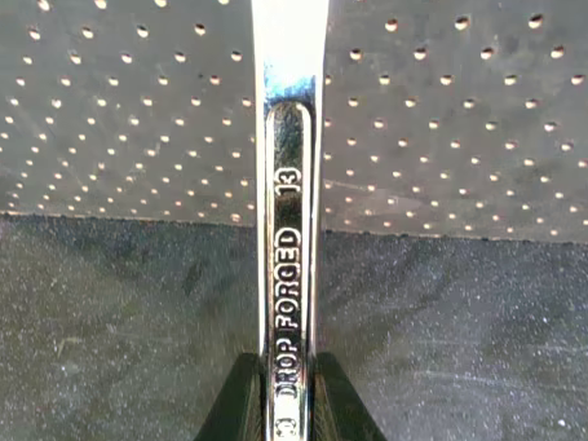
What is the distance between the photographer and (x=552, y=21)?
0.157 m

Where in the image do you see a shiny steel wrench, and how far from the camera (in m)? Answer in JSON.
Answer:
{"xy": [287, 186], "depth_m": 0.074}

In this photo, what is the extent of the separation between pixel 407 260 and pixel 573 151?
11.2 centimetres

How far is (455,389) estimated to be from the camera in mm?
243

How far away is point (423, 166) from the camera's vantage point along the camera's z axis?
23.1cm

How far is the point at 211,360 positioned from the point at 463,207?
0.182m

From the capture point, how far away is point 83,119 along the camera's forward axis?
0.227 meters

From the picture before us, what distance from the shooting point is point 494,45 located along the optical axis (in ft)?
0.551

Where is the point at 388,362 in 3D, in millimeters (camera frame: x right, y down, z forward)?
(57, 86, 253)

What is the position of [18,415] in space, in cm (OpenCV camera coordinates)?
(-17.4, 12.4, 25.4)

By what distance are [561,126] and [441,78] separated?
0.064 m

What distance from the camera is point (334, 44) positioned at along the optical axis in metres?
0.174

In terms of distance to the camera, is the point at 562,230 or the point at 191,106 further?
the point at 562,230

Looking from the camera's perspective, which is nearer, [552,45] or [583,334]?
[552,45]

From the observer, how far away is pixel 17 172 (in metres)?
0.278

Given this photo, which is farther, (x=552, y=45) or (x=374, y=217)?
(x=374, y=217)

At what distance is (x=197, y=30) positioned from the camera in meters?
0.175

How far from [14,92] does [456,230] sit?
0.899 ft
